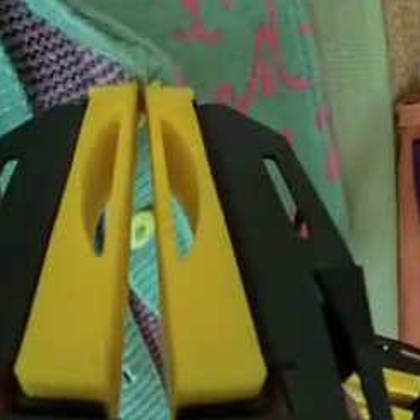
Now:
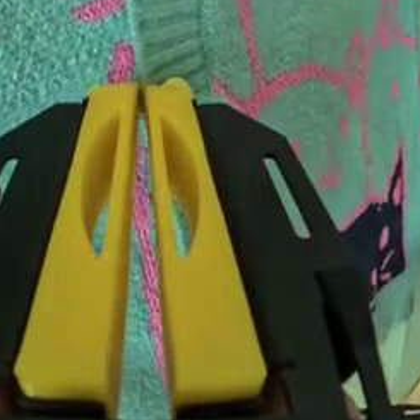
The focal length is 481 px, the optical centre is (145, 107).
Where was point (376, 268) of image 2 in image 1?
hidden
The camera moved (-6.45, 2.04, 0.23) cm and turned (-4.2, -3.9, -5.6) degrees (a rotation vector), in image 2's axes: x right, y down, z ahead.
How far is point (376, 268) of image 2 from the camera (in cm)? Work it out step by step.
Same point in image 1: hidden, so can't triangulate
Depth ≈ 34.1 cm
